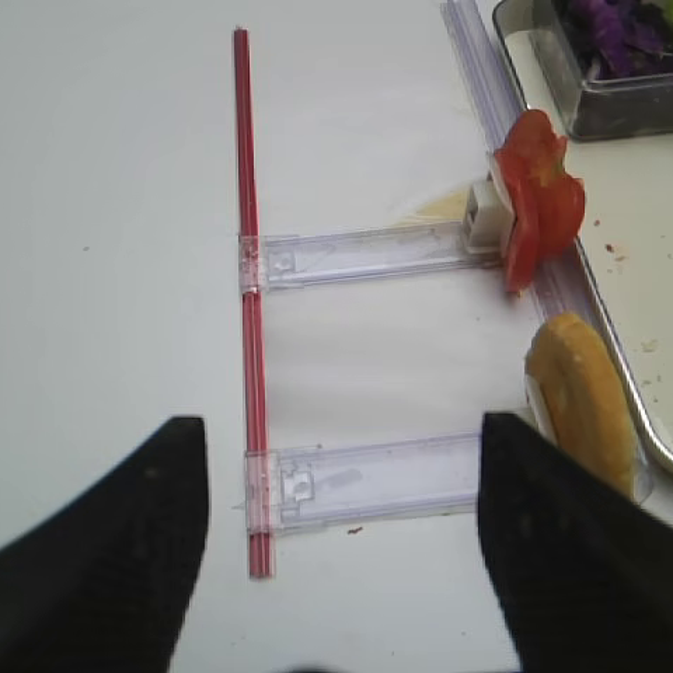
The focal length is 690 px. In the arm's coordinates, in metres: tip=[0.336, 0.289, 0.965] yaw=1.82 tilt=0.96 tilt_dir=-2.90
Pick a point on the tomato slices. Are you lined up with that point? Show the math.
Tomato slices: at (537, 213)
Where the gripper would land if lowered straight down: (339, 638)
Offset right in the image ≈ 0.106 m
Offset up in the image ≈ 0.192 m
Image right, in the arm's axes = (cos(yaw), sin(yaw)) = (cos(1.82), sin(1.82)) = (-0.247, 0.969)
Image up, in the arm's axes = (-sin(yaw), cos(yaw)) = (-0.969, -0.247)
Move = offset right * image right + offset up * image up = 0.106 * (-0.247, 0.969) + 0.192 * (-0.969, -0.247) = (-0.212, 0.055) m
Target = tip + move = (0.336, 0.289) + (-0.212, 0.055) = (0.124, 0.344) m
Length of the move = sqrt((-0.212)^2 + 0.055^2) = 0.219 m
Lined up (within 0.02 m)? 0.219 >= 0.02, so no
